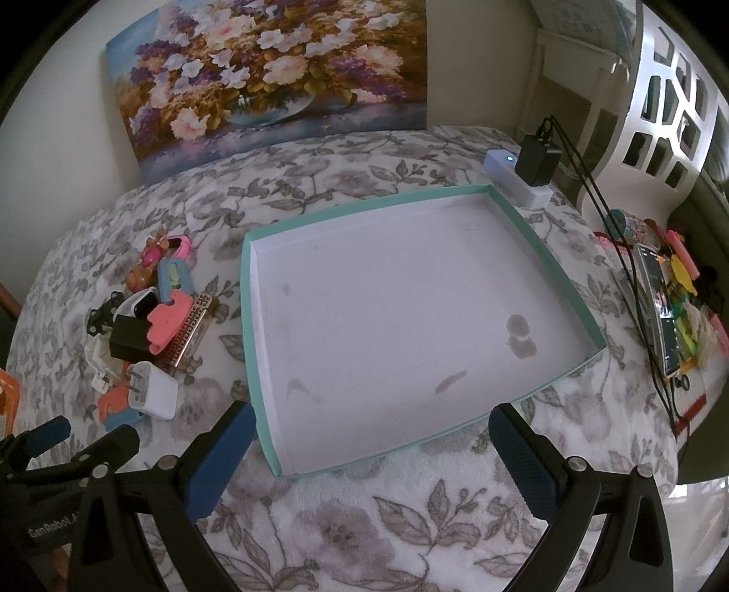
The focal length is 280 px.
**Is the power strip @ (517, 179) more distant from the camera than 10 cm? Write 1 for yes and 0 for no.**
1

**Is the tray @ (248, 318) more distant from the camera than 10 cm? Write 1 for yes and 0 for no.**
1

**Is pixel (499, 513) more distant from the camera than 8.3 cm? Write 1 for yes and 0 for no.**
1

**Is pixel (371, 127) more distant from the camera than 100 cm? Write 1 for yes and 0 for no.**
0

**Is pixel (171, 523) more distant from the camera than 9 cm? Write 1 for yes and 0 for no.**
0

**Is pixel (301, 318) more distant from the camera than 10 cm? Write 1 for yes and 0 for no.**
1

